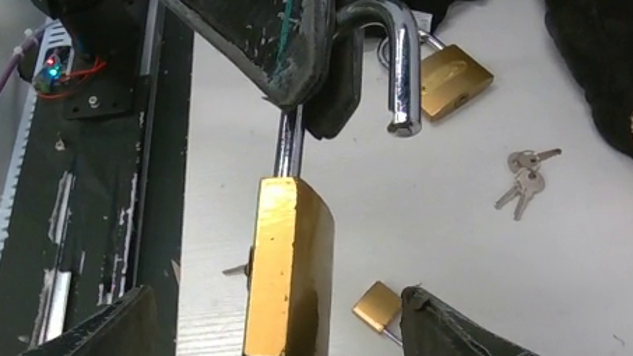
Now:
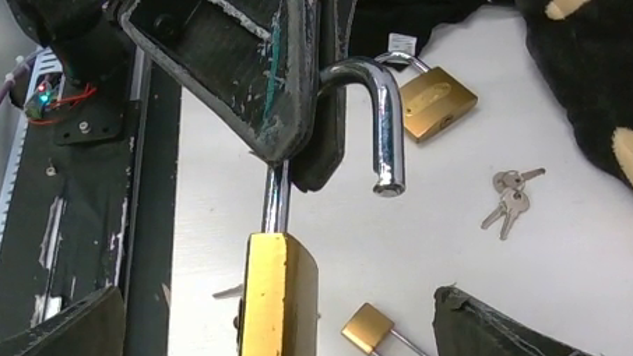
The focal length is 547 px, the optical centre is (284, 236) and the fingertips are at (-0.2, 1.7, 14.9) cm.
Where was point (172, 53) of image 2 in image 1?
out of view
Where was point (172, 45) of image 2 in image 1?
out of view
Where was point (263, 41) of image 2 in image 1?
out of view
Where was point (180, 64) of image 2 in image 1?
[193, 10]
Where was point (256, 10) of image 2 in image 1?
out of view
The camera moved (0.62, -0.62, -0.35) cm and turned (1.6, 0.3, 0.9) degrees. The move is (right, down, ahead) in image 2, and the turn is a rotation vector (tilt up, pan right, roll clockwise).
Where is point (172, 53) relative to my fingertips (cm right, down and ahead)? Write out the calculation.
Same point in image 1: out of view, so can't triangulate
Estimated depth ≈ 16.0 cm
Right of the camera = (x − centre x) × depth / focal length = (172 − 284) × 16.0 / 547 = -3.3 cm
Down from the camera = (y − centre y) × depth / focal length = (53 − 236) × 16.0 / 547 = -5.4 cm
From the fingertips = (right, down, depth) − fingertips = (-3.3, -5.4, 16.0) − (-0.2, 1.7, 14.9) = (-3.1, -7.1, 1.1) cm
Between the fingers? no
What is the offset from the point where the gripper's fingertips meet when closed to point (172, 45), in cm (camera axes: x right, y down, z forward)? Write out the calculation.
Same point in image 1: out of view, so can't triangulate
Estimated depth ≈ 16.3 cm
Right of the camera = (x − centre x) × depth / focal length = (172 − 284) × 16.3 / 547 = -3.3 cm
Down from the camera = (y − centre y) × depth / focal length = (45 − 236) × 16.3 / 547 = -5.7 cm
From the fingertips = (right, down, depth) − fingertips = (-3.3, -5.7, 16.3) − (-0.2, 1.7, 14.9) = (-3.1, -7.4, 1.4) cm
Between the fingers? no
